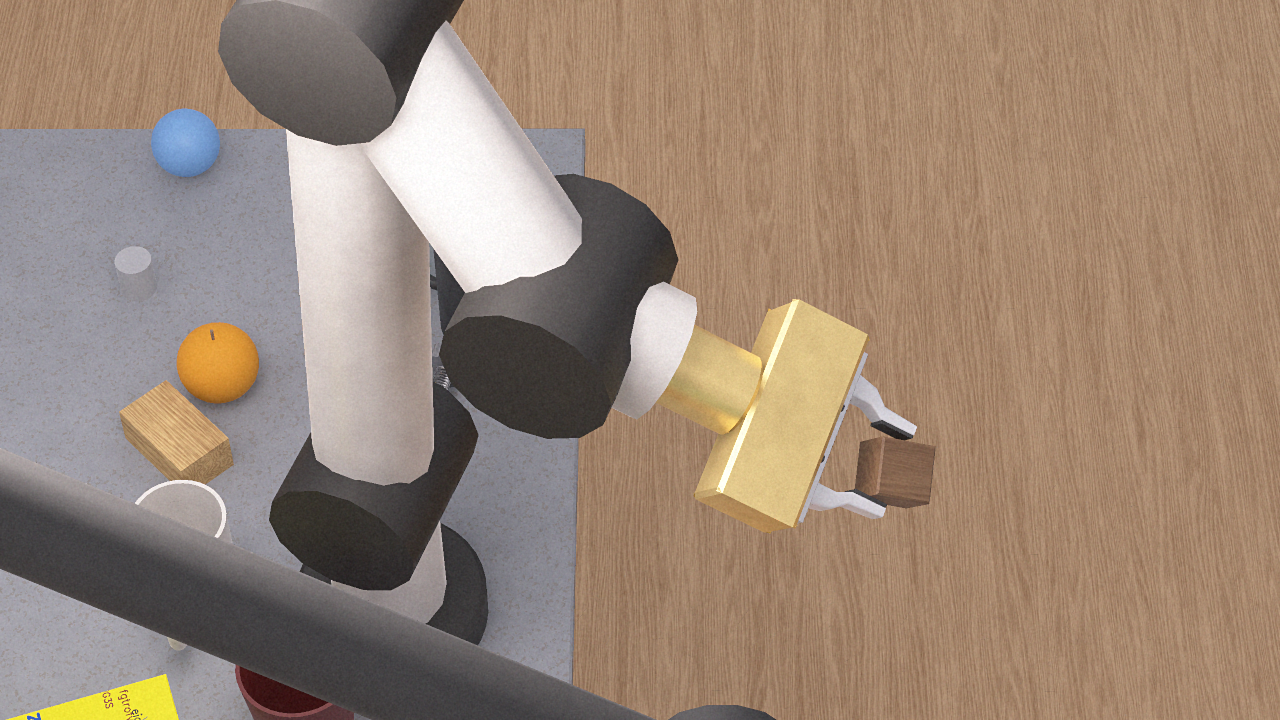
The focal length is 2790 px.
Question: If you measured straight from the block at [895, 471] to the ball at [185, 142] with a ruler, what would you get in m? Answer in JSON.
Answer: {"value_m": 0.84}

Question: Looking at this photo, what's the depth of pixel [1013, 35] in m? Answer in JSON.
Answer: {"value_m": 3.56}

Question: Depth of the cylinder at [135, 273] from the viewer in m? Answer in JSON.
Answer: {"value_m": 2.22}

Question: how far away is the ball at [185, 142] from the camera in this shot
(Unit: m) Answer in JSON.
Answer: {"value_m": 2.29}

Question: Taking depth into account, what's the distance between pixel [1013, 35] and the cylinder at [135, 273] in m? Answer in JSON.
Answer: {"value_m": 1.64}

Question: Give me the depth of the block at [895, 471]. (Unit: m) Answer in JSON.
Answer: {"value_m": 1.69}

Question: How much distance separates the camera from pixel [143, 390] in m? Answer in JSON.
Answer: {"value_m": 2.19}

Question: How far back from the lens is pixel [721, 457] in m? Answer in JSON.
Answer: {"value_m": 1.67}

